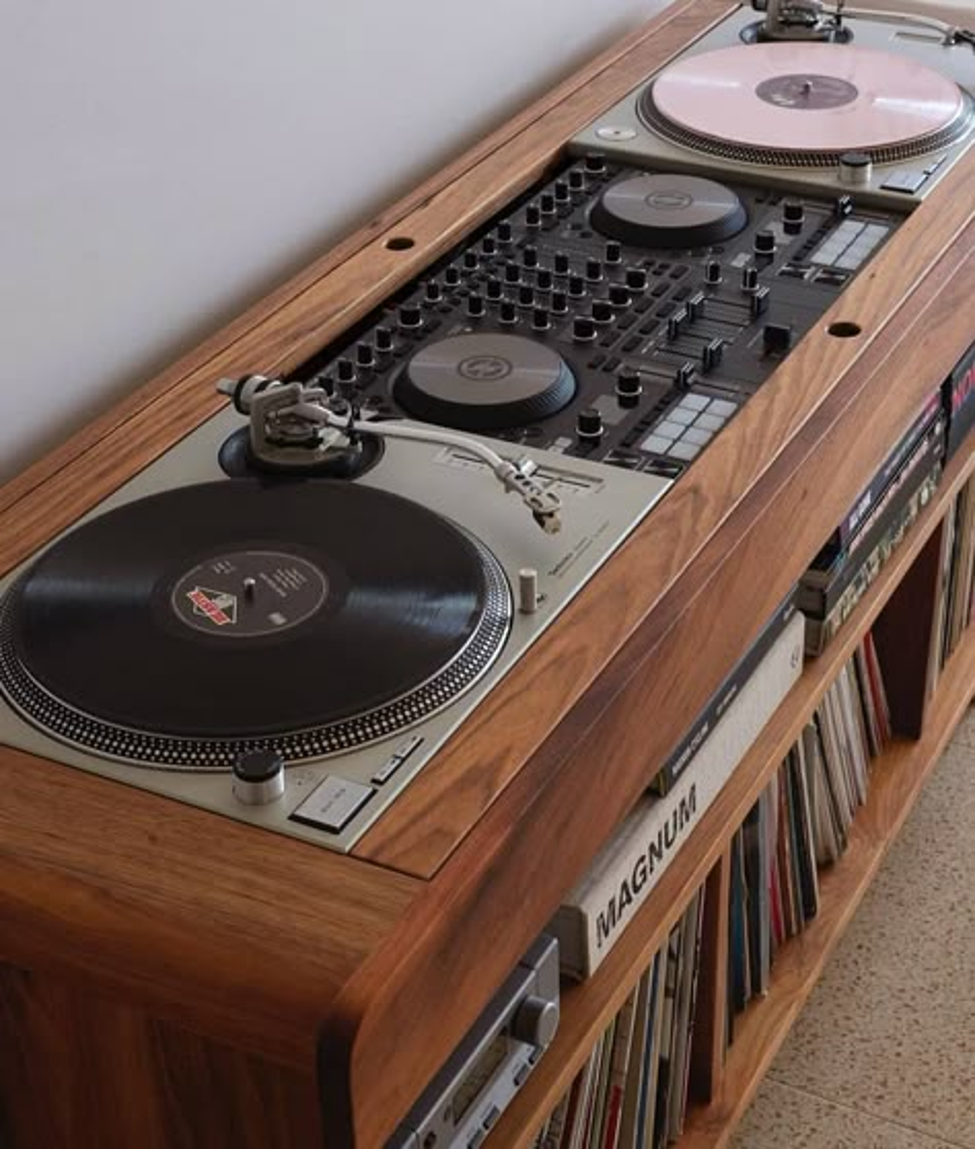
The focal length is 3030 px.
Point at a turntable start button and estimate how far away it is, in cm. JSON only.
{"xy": [334, 804], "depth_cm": 186.9}
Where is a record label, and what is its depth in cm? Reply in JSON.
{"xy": [249, 595], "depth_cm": 198.9}
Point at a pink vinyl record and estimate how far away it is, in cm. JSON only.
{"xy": [805, 97], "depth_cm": 268.3}
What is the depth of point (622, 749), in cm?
200.8
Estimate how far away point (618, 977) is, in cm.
213.6
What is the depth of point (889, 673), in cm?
280.1
